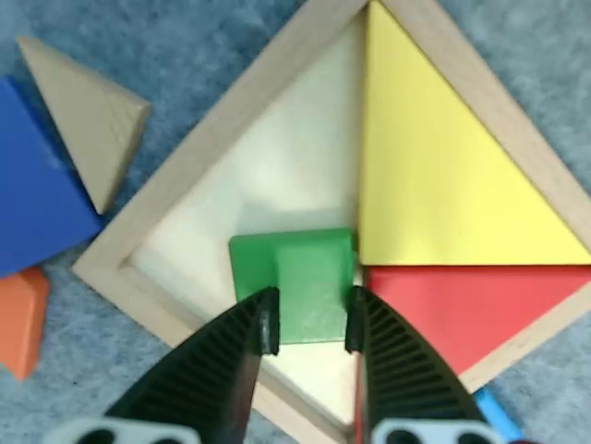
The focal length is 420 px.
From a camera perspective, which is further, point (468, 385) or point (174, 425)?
point (468, 385)

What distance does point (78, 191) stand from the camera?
116 millimetres

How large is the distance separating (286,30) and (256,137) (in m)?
0.029

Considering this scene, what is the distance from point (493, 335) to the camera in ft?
0.431

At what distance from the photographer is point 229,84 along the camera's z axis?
0.373 ft

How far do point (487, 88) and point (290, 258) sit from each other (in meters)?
0.069

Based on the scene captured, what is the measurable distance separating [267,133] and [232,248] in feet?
0.112

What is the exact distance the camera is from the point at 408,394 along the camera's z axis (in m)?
0.084

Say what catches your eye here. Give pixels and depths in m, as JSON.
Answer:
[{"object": "square wooden tray", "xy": [231, 121], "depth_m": 0.109}, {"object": "large yellow triangle", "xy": [435, 175], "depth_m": 0.113}, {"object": "red triangle", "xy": [462, 305], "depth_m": 0.127}]

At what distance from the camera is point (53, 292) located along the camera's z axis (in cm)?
13.6

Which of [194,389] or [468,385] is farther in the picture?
[468,385]

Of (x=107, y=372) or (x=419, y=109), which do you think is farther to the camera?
(x=107, y=372)

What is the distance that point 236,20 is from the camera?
10.8 cm

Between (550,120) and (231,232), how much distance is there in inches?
3.82

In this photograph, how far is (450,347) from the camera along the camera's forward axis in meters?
0.133

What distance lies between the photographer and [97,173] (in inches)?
4.45

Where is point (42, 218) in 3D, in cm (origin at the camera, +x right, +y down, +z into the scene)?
(-7.3, -0.1, 11.5)

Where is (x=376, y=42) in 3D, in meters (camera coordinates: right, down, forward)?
(0.017, -0.044, 0.103)
